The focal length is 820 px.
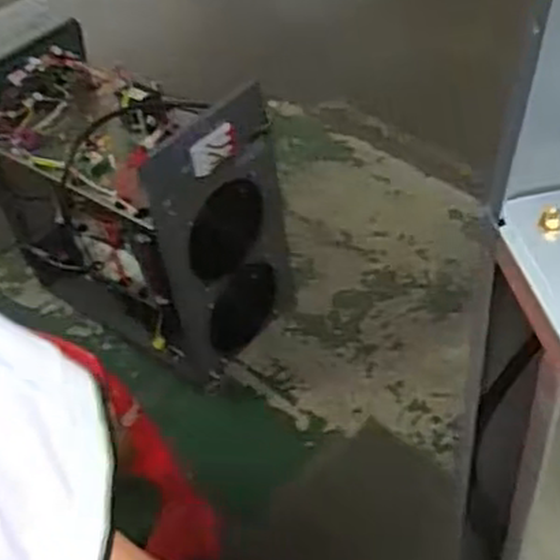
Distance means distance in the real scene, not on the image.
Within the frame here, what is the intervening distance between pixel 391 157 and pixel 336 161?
0.493ft

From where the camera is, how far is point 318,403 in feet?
5.603

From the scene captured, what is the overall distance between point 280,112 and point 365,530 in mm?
1292

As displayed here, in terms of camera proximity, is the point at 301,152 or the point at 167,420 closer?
the point at 167,420

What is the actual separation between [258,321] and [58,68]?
2.081ft

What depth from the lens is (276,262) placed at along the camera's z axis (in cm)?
161.0

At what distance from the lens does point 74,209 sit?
1623 millimetres

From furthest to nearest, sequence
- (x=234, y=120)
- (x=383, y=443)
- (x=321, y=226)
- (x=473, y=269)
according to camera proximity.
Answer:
(x=321, y=226) > (x=473, y=269) > (x=383, y=443) > (x=234, y=120)

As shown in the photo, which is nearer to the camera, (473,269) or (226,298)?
(226,298)

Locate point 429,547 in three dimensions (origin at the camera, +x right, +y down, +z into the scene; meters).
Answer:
(0.282, 0.503, 1.542)

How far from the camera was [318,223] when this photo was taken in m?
2.176

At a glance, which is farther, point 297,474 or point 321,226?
point 321,226

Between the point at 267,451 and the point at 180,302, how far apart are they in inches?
14.45

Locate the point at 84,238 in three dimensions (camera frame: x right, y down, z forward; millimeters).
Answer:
(-383, -82, 1639)

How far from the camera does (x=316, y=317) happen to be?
6.140ft

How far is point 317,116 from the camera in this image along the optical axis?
2380 millimetres

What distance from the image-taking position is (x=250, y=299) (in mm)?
1676

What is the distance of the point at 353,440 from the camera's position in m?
1.659

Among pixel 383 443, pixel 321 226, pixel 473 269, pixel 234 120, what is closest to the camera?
pixel 234 120

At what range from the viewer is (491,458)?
17.46 inches

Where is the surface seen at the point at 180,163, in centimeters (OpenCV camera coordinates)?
(-16.7, -19.8, 140.5)

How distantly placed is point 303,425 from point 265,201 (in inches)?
18.95

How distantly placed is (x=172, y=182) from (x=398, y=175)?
0.967 m
